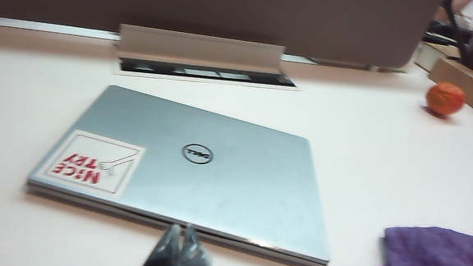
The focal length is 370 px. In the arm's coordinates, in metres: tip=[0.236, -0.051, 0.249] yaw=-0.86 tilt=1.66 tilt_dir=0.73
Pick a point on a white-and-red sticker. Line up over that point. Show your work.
White-and-red sticker: pixel (95, 162)
Where the gripper would land: below the picture
Error right in the picture: about -0.093 m
Error up in the picture: about 0.284 m
Picture right, in the arm's axes = (cos(yaw), sin(yaw)) = (cos(-0.86), sin(-0.86)) = (0.652, -0.758)
Picture up, in the arm's axes = (-sin(yaw), cos(yaw)) = (0.758, 0.652)
Move = error right * picture right + error up * picture up = -0.093 * (0.652, -0.758) + 0.284 * (0.758, 0.652) = (0.155, 0.256) m
Target = tip + move = (0.236, -0.051) + (0.155, 0.256) = (0.391, 0.205) m
Length of the move = sqrt(0.155^2 + 0.256^2) = 0.299 m
Lined up before moving (within 0.02 m)? 0.299 >= 0.02, so no
